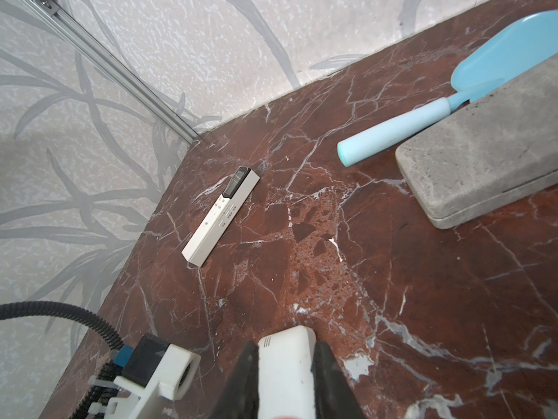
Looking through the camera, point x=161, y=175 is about 69 cm away.
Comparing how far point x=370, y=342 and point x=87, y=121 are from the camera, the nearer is point x=370, y=342.
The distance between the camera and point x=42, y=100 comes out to 52 cm.
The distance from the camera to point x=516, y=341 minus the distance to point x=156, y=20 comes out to -35 cm.
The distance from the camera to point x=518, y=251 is 15 cm.
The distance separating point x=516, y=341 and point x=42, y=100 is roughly 79 cm.
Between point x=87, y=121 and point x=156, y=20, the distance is 27 cm.
